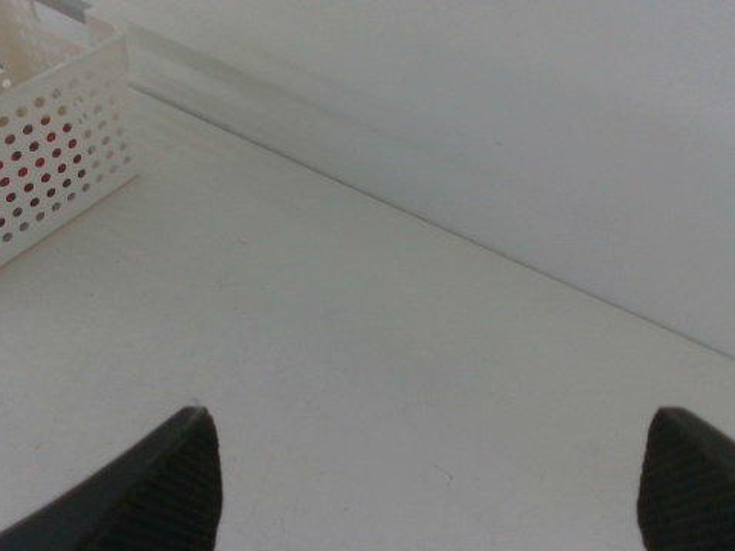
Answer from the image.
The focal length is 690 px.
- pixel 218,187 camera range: 67 cm
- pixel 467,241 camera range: 66 cm
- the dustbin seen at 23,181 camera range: 56 cm
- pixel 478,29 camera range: 51 cm
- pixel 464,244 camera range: 65 cm
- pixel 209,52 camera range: 70 cm
